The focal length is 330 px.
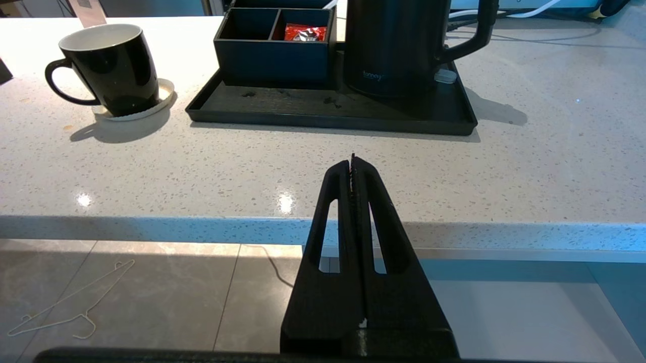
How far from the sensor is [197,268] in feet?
4.075

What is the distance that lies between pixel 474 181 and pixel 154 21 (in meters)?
0.752

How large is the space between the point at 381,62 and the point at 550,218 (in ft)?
0.839

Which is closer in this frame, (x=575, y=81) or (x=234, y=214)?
(x=234, y=214)

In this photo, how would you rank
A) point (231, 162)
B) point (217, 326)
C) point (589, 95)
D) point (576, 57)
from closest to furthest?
point (231, 162), point (589, 95), point (576, 57), point (217, 326)

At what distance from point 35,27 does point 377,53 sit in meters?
0.776

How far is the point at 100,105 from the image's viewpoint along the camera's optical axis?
17.69 inches

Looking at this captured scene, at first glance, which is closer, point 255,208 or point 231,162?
point 255,208

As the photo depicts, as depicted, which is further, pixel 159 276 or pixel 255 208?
pixel 159 276

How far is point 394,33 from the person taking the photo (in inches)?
15.12

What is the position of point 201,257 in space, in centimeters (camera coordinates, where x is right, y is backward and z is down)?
(-47.8, -126.9, 29.3)

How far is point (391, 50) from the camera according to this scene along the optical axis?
1.304ft

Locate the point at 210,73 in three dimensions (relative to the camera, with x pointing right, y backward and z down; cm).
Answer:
(-18.0, -51.7, -17.4)

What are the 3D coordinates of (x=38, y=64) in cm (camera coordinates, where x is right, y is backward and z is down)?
(-50.0, -56.5, -20.6)

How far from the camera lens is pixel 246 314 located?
1.128m

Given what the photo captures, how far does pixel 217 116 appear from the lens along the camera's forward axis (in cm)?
41.0

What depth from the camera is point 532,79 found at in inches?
18.21

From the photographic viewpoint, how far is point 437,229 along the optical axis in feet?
0.930

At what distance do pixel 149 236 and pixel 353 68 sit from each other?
0.318 meters

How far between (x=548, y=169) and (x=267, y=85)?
36.6 cm

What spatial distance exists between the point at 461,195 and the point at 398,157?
3.00 inches

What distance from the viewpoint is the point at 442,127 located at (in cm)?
36.6

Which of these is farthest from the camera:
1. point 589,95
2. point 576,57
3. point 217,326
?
point 217,326
